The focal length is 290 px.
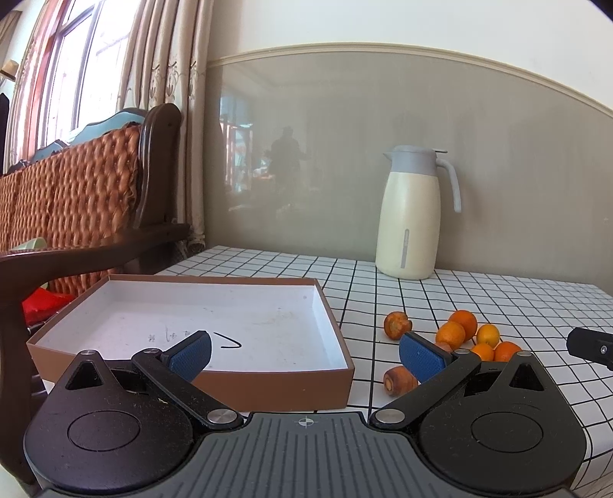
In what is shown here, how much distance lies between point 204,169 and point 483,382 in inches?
32.41

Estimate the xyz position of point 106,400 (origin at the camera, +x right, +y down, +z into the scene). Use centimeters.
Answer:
(-5.3, 3.6, 5.6)

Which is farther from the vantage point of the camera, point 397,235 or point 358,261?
point 358,261

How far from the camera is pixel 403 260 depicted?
1.798 ft

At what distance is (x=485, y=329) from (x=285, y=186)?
0.569m

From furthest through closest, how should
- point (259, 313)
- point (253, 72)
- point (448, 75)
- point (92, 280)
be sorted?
point (253, 72) → point (92, 280) → point (448, 75) → point (259, 313)

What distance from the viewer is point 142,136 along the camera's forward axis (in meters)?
0.585

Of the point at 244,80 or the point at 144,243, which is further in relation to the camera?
the point at 244,80

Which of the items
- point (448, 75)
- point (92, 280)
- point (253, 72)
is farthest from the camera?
point (253, 72)

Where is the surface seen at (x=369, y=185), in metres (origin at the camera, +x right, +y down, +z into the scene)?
(0.154, -0.191, 0.661)

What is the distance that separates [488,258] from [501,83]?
473mm

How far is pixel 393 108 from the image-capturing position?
59.7 centimetres

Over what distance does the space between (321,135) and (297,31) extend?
1.110 feet

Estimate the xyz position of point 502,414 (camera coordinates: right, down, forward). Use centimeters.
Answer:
(4.9, 3.7, 5.2)

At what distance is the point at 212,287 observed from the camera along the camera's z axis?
397mm

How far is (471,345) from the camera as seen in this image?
1.054 feet

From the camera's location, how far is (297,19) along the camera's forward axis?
1.929ft

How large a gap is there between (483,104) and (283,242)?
647mm

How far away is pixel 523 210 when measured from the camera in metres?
0.571

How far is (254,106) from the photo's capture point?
675 mm

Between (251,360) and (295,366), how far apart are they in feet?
0.156

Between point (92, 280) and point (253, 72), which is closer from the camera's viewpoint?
point (92, 280)

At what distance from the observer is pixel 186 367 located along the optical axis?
10.1 cm
